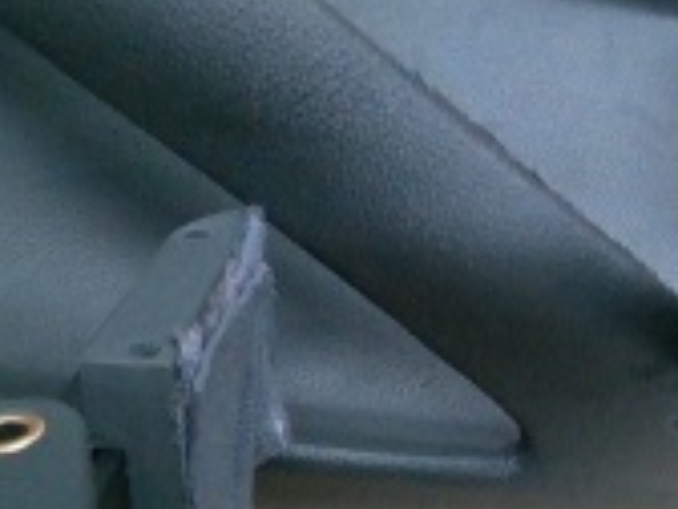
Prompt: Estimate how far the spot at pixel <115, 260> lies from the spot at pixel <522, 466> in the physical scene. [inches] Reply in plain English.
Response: Looks like 2.4 inches.

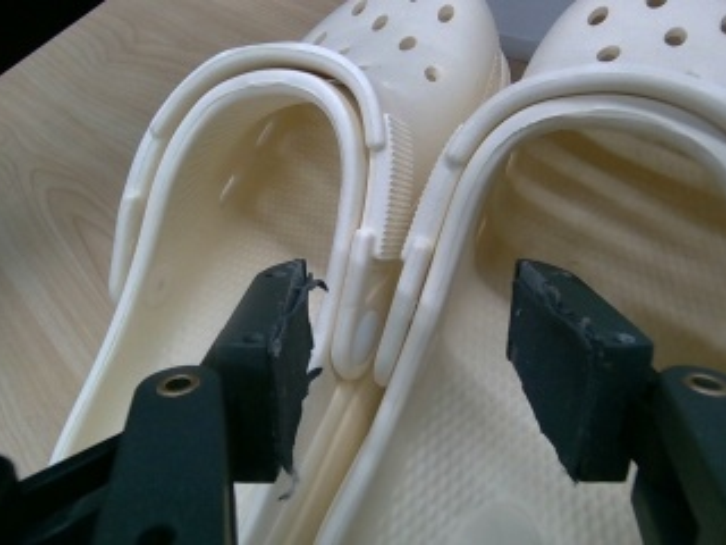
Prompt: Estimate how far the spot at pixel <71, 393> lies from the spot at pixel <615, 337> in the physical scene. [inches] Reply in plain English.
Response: Looks like 8.9 inches.

